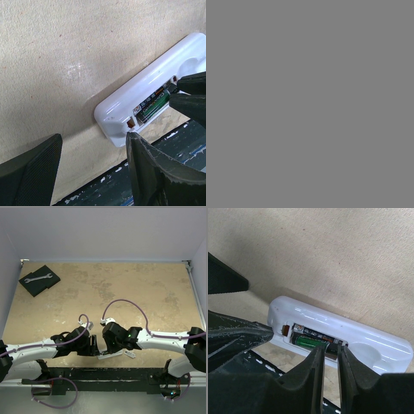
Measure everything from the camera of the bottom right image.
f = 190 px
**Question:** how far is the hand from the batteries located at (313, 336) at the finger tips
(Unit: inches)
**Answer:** 0.9 in

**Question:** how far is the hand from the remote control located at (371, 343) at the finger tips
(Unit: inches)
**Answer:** 1.3 in

